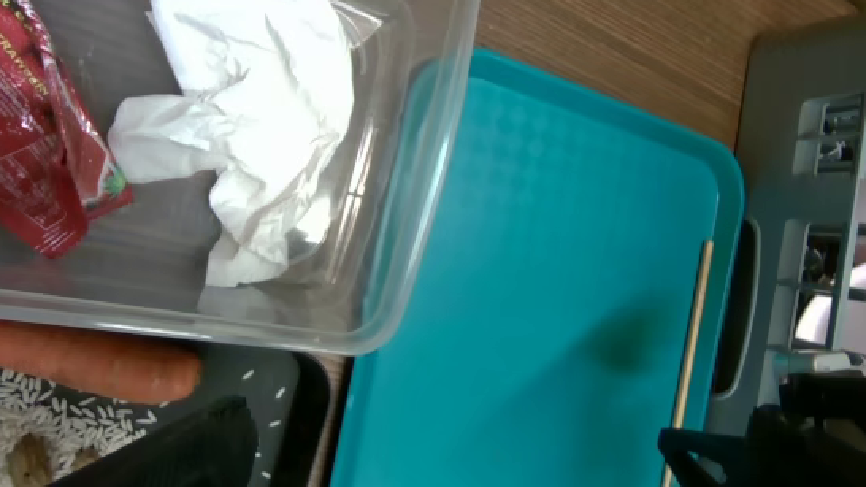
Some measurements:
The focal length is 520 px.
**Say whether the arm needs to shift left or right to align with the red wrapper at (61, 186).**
Left, as far as I can tell.

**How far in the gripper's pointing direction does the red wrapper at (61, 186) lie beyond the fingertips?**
Close to 5.2in.

